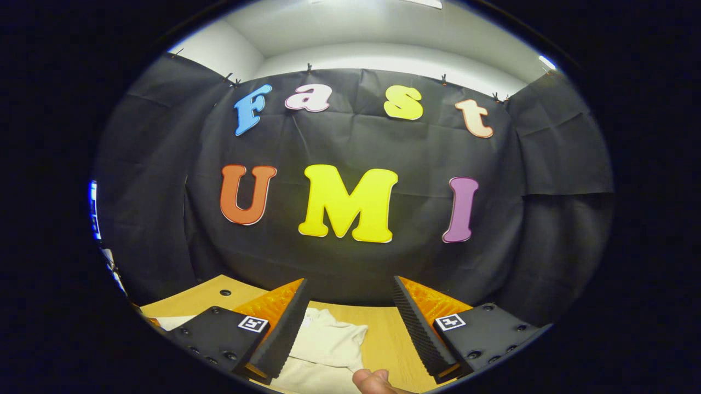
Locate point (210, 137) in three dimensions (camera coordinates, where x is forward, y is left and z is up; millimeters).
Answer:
(670, 782, 406)

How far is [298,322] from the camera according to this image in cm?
9.1

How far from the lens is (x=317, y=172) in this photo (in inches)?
26.61

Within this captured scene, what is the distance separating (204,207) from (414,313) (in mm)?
1000

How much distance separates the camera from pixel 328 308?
0.607m

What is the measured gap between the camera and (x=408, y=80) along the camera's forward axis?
73.6 cm

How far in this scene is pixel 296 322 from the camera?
0.285ft

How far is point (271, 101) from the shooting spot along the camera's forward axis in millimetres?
711

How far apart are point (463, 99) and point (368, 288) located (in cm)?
124.0

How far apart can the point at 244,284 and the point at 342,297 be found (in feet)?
1.590

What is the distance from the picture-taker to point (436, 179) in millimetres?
647

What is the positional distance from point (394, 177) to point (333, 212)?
28.0 cm

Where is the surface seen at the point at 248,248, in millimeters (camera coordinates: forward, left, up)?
(665, 464, -241)

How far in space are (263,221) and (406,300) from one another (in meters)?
0.697

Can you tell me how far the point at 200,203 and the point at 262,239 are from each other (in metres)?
0.449

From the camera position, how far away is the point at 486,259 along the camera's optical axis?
1.994 feet

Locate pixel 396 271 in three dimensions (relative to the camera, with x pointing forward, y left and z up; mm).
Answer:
(643, -181, -320)

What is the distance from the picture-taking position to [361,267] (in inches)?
25.54
